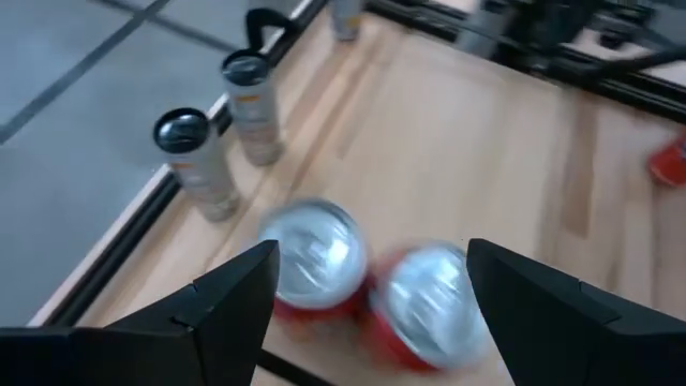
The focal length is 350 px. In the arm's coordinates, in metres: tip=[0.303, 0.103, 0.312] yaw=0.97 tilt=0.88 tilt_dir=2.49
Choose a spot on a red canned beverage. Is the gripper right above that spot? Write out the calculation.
Red canned beverage: at (424, 328)
Spot straight below the gripper: (336, 359)
Gap right in the picture ≈ 0.030 m
Gap up in the picture ≈ -0.011 m, ignoring height (the point only appears above the landing spot because of the viewpoint)
Picture right, in the arm's axes = (cos(yaw), sin(yaw)) = (cos(0.97), sin(0.97)) = (0.565, 0.825)
Picture up, in the arm's axes = (-sin(yaw), cos(yaw)) = (-0.825, 0.565)
Move = gap right × picture right + gap up × picture up = 0.030 × (0.565, 0.825) + (-0.011) × (-0.825, 0.565) = (0.026, 0.019) m
Goal = tip + move = (0.303, 0.103) + (0.026, 0.019) = (0.329, 0.122) m
Distance to move = √(0.026² + 0.019²) = 0.032 m
Lined up (within 0.02 m)? 0.032 ≥ 0.02, so no
